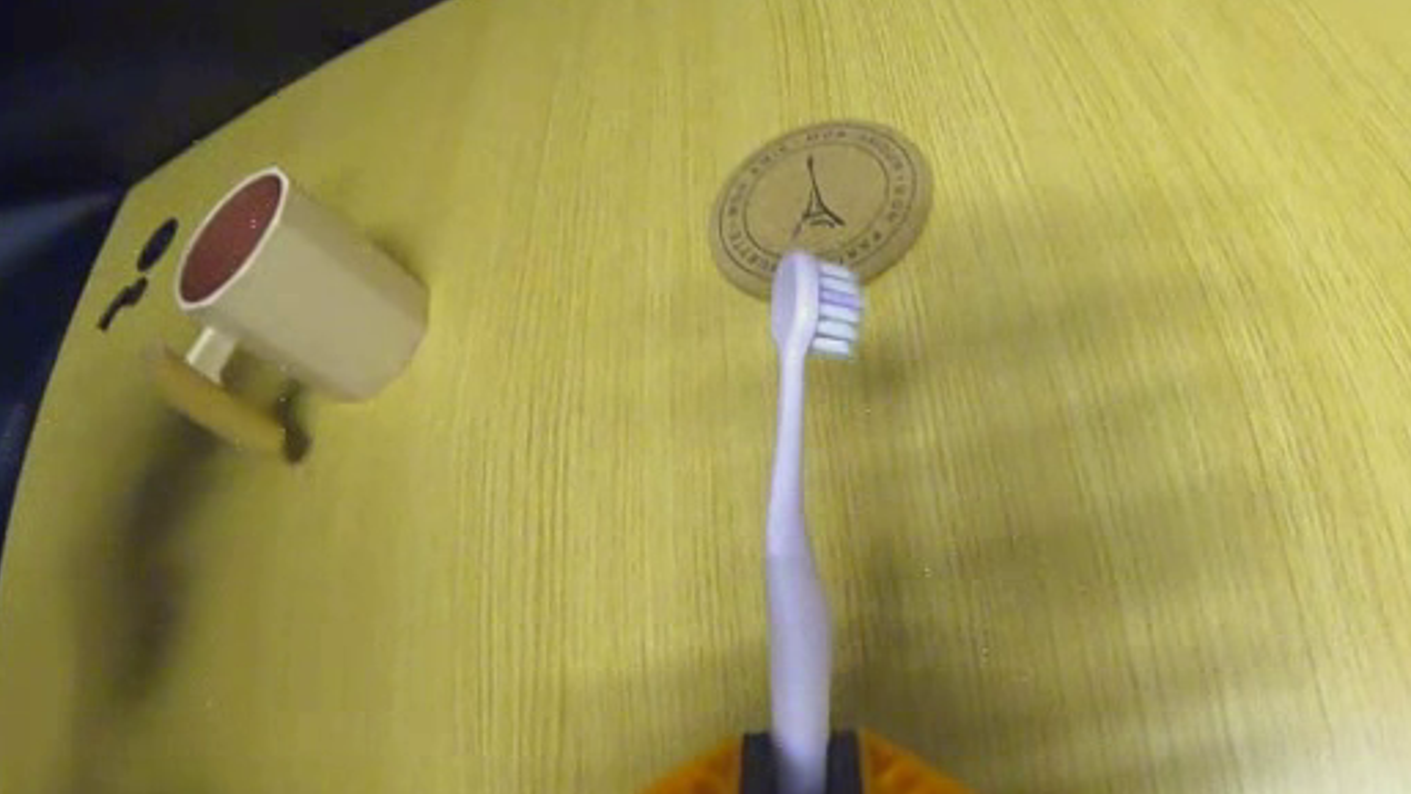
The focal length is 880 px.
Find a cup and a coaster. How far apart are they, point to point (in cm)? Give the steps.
Cup: pixel (303, 300), depth ≈ 32.3 cm
Coaster: pixel (824, 204), depth ≈ 33.5 cm
Gap in the image plane ≈ 21.5 cm
Depth gap = 33.5 - 32.3 = 1.2 cm
Straight-line distance = √(gap in the image plane² + depth gap²) = √(21.5² + 1.2²) = 21.5 cm
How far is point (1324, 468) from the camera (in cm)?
21.9
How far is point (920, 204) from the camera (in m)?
0.319
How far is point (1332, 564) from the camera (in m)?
0.204
